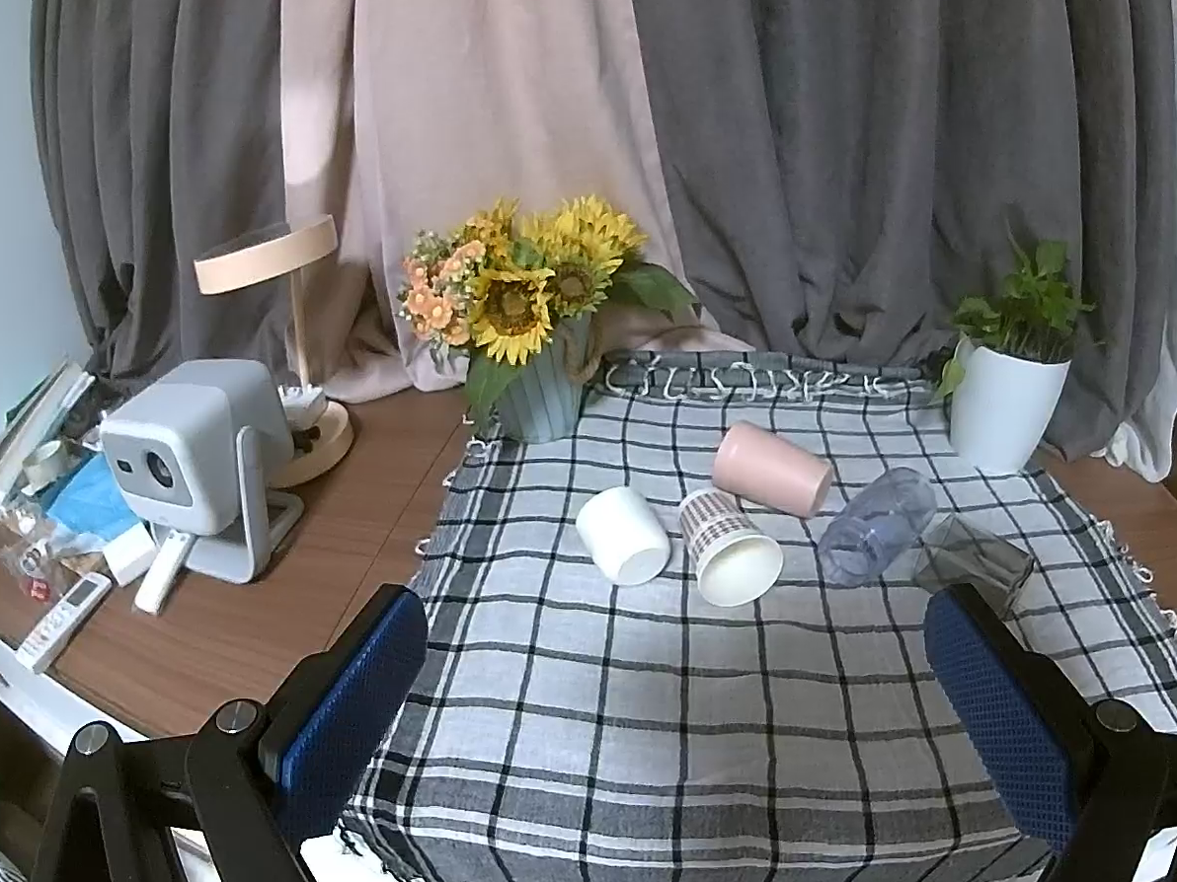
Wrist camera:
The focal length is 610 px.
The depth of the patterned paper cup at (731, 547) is 481 mm.
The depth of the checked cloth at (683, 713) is 399 mm.
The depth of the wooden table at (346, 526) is 574 mm.
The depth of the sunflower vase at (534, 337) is 560 mm.
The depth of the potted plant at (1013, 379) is 589 mm.
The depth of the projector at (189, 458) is 393 mm.
